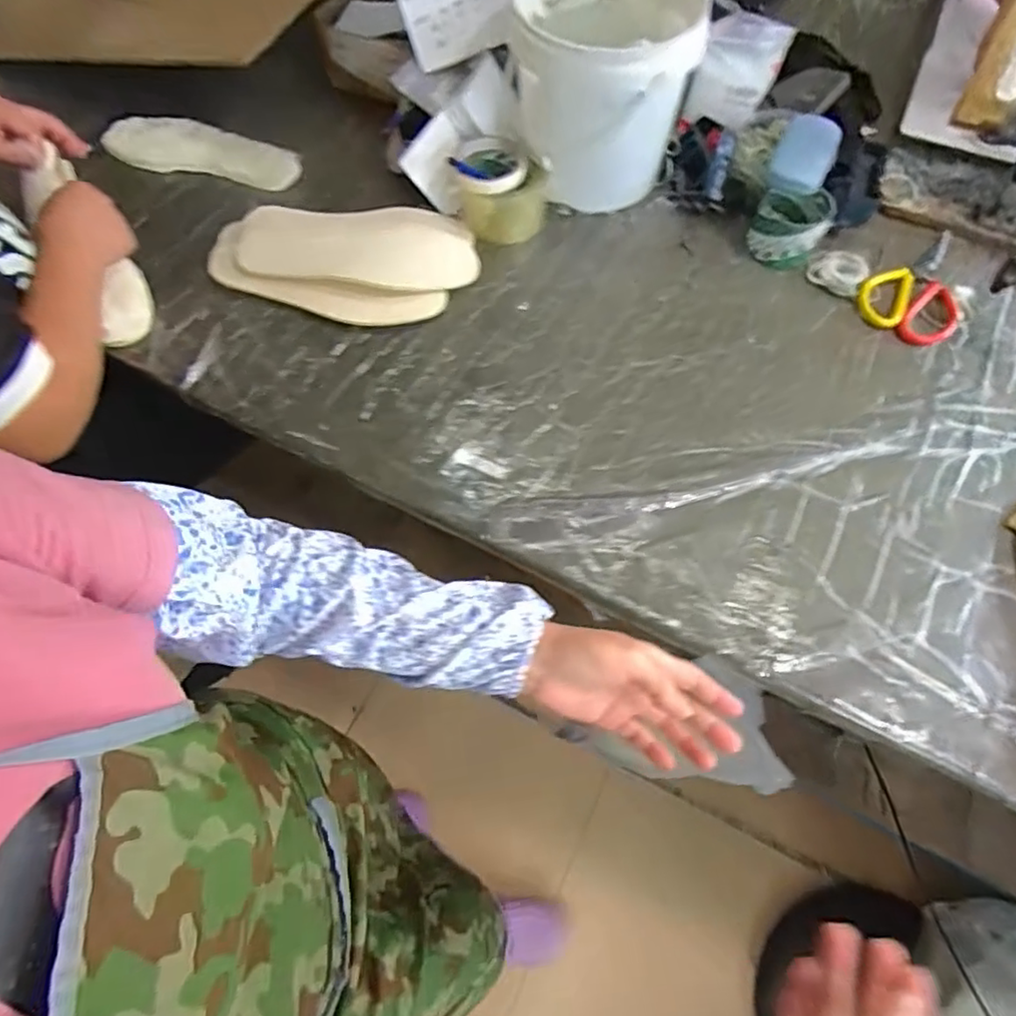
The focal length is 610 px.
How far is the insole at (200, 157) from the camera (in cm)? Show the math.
Opposite edges: (100, 137), (302, 170)
Physical size: about 28.2 cm
Apparent size = sqrt((302 - 100)^2 + (170 - 137)^2) = 205 px
Depth = focal length * physical size / apparent size = 610 * 28.2 / 205 = 83.9 cm
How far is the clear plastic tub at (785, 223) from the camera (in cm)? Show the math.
Opposite edges: (749, 227), (832, 227)
Physical size: about 10.1 cm
Apparent size = 832 - 749 = 83 px
Depth = focal length * physical size / apparent size = 610 * 10.1 / 83 = 74.2 cm
